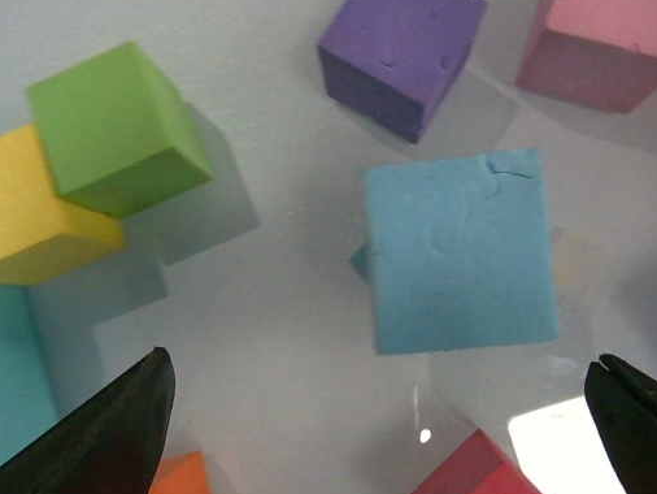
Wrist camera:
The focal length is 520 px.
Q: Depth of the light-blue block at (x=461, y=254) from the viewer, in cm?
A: about 16.9 cm
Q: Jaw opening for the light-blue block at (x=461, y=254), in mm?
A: about 59 mm
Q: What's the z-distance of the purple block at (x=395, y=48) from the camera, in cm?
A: about 24.0 cm
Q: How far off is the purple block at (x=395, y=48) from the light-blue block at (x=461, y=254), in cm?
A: about 12.0 cm
